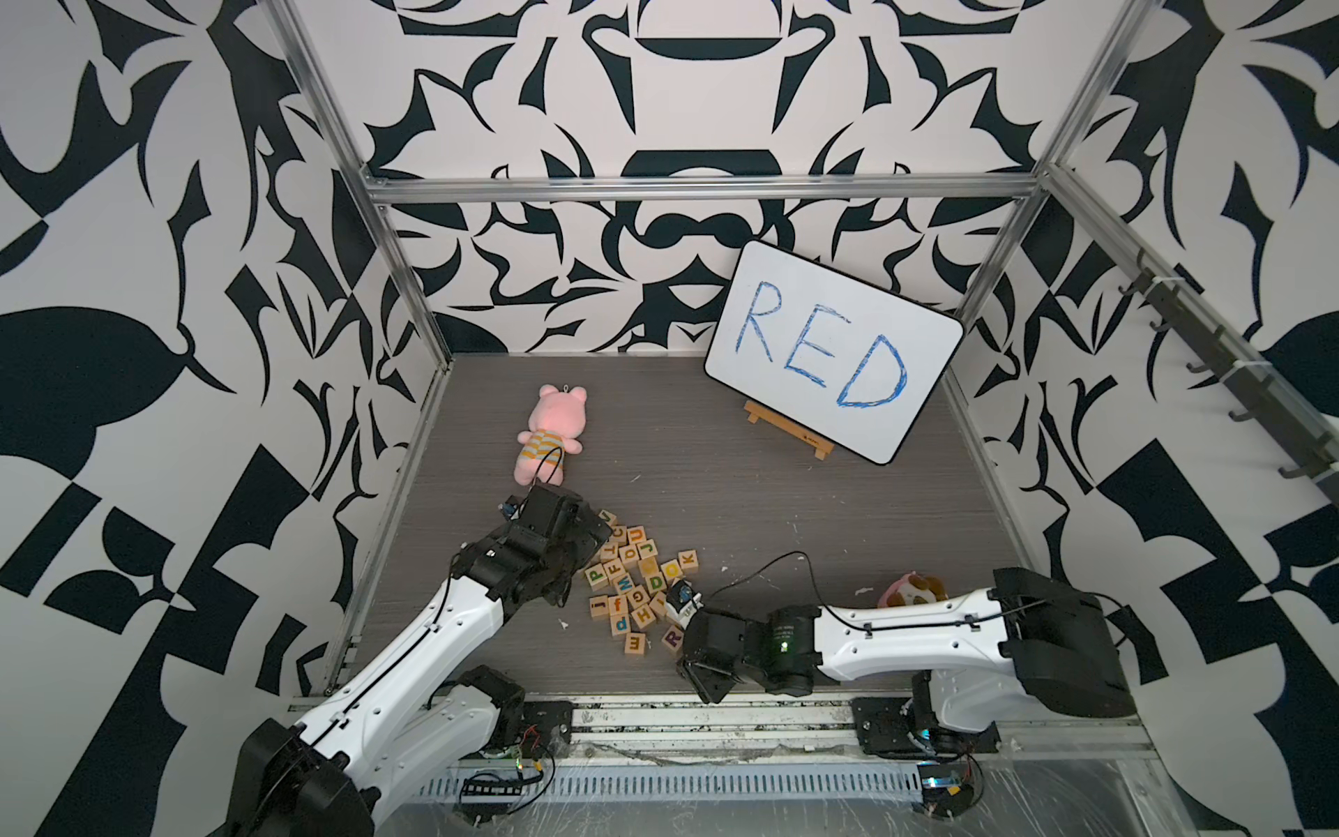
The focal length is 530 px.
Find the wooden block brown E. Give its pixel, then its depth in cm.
(634, 643), 81.0 cm
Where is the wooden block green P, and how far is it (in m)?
(596, 576), 0.874 m
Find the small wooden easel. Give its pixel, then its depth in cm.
(823, 446), 101.9 cm
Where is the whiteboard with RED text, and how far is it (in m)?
(856, 363), 0.951 m
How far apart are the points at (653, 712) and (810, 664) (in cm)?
34.5
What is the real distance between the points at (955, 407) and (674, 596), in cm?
83.2
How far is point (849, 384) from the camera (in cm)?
97.1
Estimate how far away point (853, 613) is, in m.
0.539
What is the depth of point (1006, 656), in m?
0.435
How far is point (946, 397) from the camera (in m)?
1.193
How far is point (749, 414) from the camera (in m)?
1.099
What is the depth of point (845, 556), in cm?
93.2
